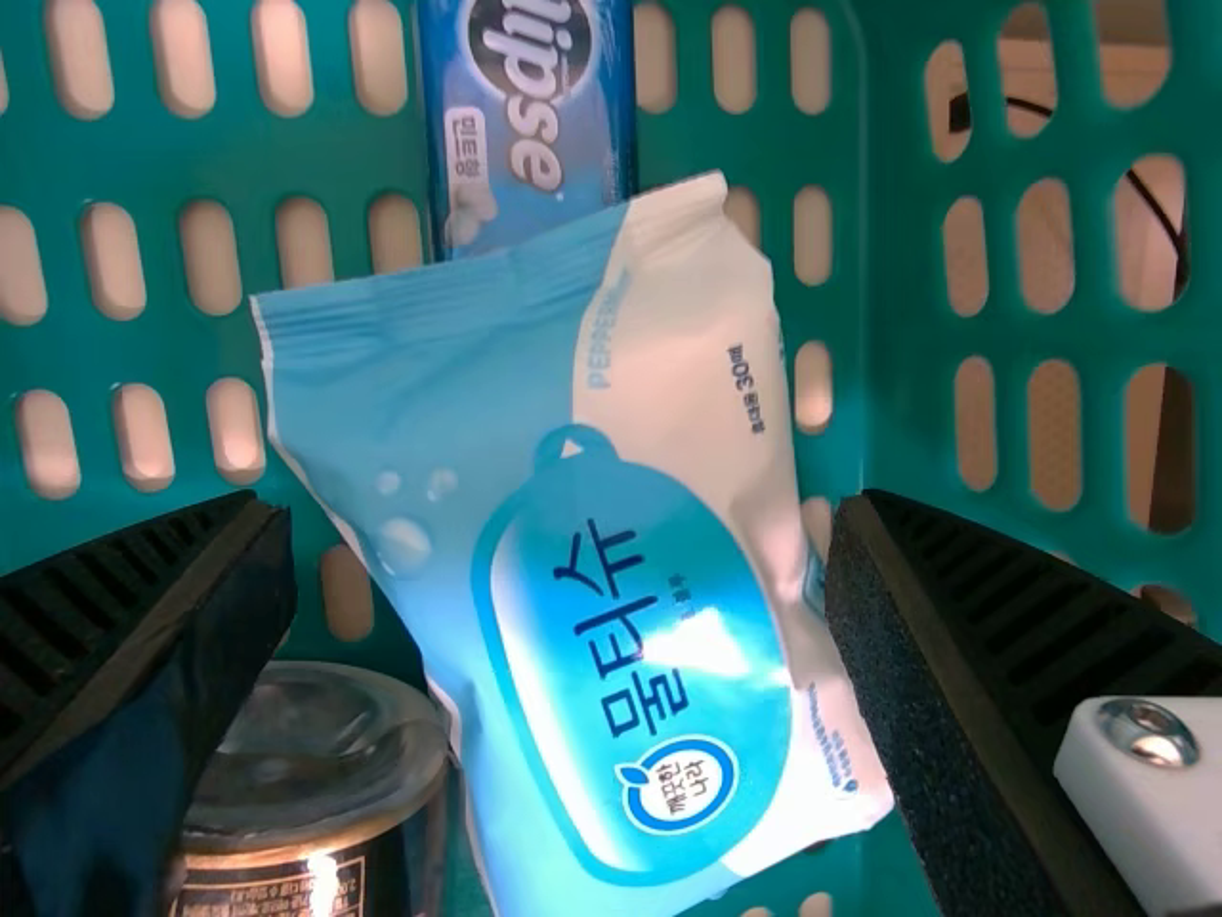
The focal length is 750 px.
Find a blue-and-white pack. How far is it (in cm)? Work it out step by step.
Location: (527, 77)
Edges: (428, 129), (632, 122)
Apparent span = √((632 − 428)² + (129 − 122)²) = 204 px
Actual span ≈ 3.7 cm
Distance = focal length × actual span ÷ apparent span = 750 × 3.7 ÷ 204 = 13.6 cm
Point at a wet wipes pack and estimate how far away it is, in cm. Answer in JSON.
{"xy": [537, 428], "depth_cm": 12.2}
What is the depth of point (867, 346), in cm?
17.3
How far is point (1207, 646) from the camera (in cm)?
7.6
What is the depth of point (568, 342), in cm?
12.4
